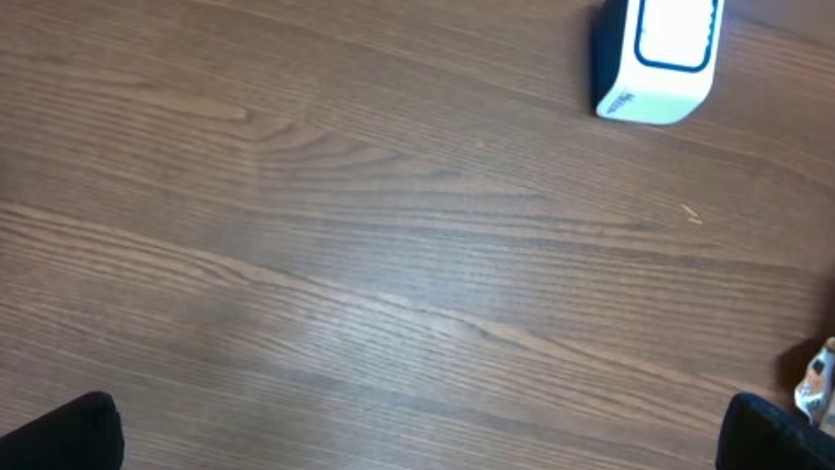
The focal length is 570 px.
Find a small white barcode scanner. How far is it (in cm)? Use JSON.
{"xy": [655, 34], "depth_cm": 47.7}
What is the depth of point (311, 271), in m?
0.448
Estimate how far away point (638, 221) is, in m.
0.515
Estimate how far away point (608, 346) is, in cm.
48.2
